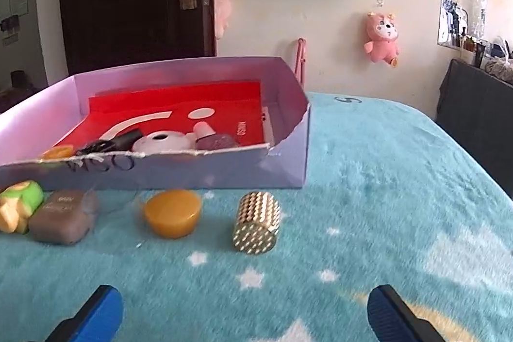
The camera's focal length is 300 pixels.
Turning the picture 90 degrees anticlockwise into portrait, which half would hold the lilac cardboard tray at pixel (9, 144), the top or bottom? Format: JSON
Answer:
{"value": "bottom"}
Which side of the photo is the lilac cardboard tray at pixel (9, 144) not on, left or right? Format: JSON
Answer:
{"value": "right"}
